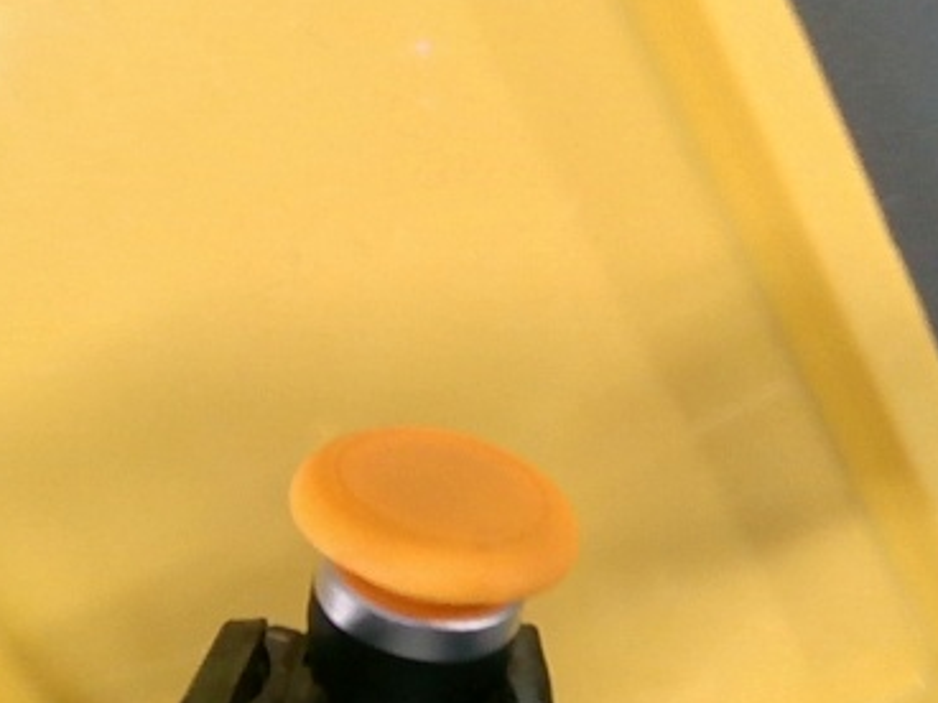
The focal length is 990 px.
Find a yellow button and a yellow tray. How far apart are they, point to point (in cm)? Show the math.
Yellow button: at (429, 518), depth ≈ 12.8 cm
Yellow tray: at (118, 113), depth ≈ 22.0 cm
Difference in the image plane ≈ 10.1 cm
Depth difference = 22.0 - 12.8 = 9.2 cm
Straight-line distance = sqrt(difference in the image plane^2 + depth difference^2) = sqrt(10.1^2 + 9.2^2) = 13.7 cm
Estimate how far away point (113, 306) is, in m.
0.23
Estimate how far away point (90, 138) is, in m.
0.22
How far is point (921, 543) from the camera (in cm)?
23.4
